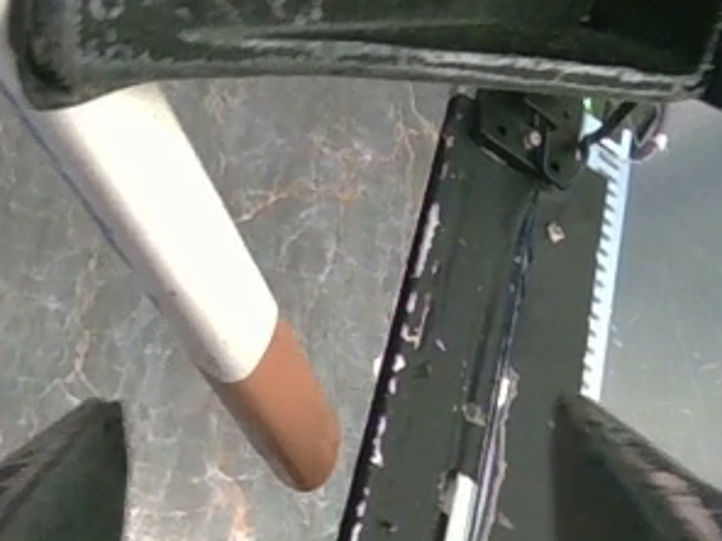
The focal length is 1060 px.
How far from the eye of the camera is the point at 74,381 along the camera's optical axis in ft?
1.33

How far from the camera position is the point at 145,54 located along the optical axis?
9.2 cm

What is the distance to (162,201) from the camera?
0.10 m

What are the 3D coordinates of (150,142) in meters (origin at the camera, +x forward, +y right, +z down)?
(0.100, -0.020, -0.012)

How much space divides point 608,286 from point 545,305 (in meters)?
0.06

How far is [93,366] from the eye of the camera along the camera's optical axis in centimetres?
41.2

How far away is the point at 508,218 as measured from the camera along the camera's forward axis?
1.886 feet

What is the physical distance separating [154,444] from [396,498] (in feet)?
0.39

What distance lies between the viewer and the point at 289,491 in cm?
44.3

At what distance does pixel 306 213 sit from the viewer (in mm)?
498

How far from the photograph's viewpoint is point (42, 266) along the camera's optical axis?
41.5cm

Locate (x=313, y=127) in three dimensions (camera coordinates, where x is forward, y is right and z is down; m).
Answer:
(0.518, -0.024, -0.070)

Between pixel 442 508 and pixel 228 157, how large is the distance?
189 mm

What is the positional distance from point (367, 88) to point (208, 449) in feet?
0.71

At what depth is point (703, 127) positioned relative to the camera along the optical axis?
2.344 ft

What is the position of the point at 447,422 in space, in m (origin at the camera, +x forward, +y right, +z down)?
(0.504, 0.041, 0.073)

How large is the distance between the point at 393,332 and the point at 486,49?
397 millimetres

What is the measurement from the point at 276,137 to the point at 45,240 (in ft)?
0.43
